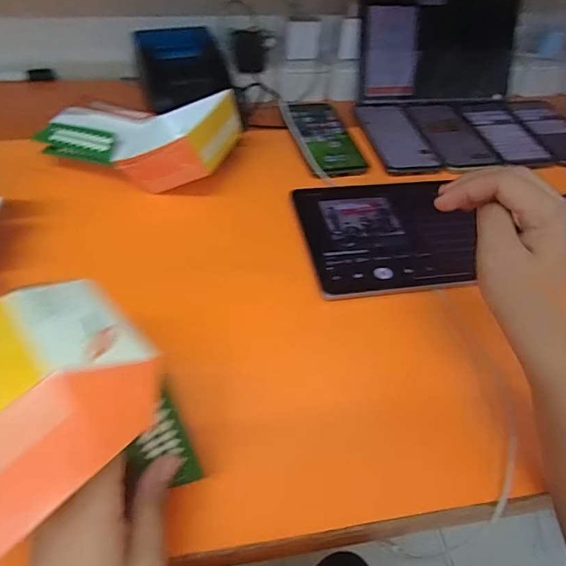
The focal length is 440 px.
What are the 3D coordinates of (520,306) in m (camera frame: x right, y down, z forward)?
(0.143, 0.014, 0.262)

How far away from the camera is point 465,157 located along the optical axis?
0.592 meters

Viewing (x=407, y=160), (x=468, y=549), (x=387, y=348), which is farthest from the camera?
(x=468, y=549)

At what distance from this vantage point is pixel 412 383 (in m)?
0.369

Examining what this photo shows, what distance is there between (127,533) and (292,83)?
630 mm

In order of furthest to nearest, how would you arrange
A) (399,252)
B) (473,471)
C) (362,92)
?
(362,92) > (399,252) > (473,471)

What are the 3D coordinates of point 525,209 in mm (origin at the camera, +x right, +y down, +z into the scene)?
(143, -43, 259)

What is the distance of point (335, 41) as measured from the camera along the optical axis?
67.7 centimetres

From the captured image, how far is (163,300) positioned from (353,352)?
192mm

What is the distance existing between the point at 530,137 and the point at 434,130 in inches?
5.53

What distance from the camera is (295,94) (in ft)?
2.224

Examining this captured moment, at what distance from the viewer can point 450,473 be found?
0.324 m

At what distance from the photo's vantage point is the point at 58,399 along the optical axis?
19.1 cm

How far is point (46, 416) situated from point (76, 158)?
0.398 m

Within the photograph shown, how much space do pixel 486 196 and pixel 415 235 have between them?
0.643 feet

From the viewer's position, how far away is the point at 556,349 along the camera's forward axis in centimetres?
26.7

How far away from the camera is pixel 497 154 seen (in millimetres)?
596

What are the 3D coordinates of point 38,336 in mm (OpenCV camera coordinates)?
(-124, 27, 219)

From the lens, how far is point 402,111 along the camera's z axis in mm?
651

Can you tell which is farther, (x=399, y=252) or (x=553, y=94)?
(x=553, y=94)

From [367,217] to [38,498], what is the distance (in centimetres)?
39.9

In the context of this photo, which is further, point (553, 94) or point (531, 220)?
point (553, 94)
